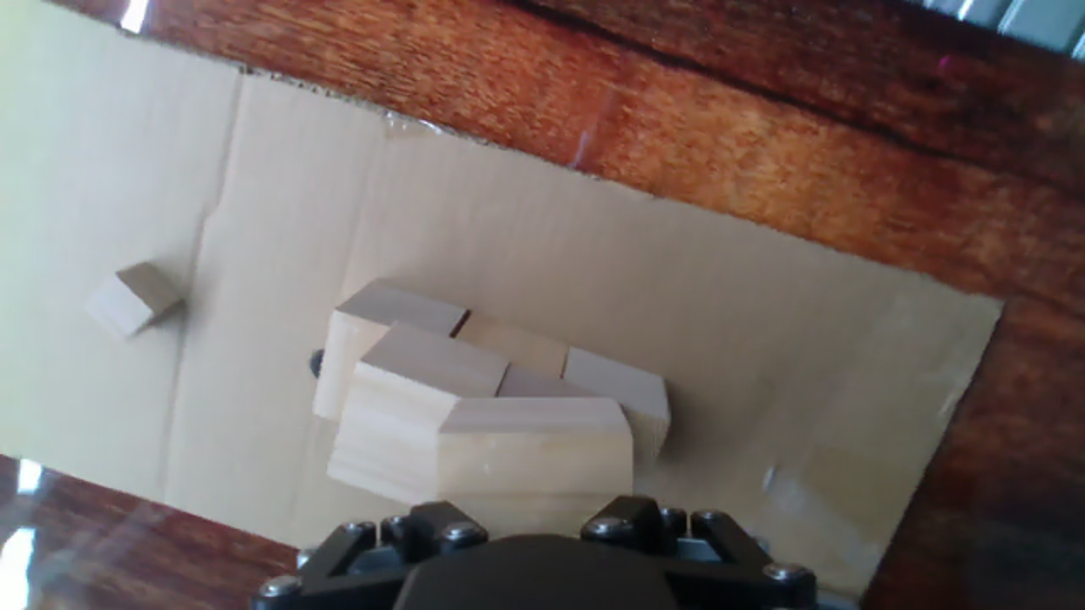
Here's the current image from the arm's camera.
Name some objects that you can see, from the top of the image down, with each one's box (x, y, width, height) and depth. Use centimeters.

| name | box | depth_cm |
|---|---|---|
| cardboard sheet | [0, 7, 1000, 584] | 43.6 |
| wooden block | [86, 263, 95, 74] | 42.8 |
| wooden block | [314, 280, 152, 140] | 38.7 |
| wooden block | [456, 312, 112, 66] | 41.4 |
| wooden block | [327, 324, 180, 179] | 33.1 |
| wooden block | [563, 347, 107, 114] | 40.2 |
| wooden block | [497, 364, 101, 34] | 36.4 |

